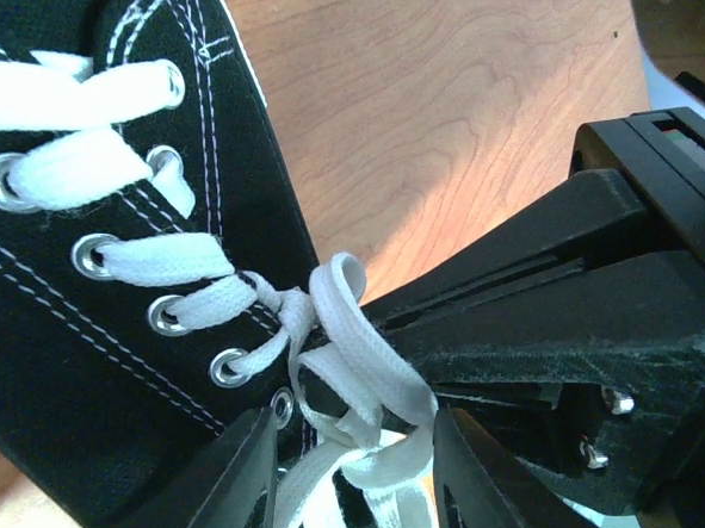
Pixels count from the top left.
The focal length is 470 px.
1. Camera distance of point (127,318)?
3.3 inches
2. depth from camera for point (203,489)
2.5 inches
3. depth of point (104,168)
2.9 inches
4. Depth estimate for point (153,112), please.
3.6 inches
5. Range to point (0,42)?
2.6 inches
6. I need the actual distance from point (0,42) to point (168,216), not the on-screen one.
1.3 inches
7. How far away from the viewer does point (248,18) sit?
5.7 inches
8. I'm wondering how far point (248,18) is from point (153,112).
2.8 inches
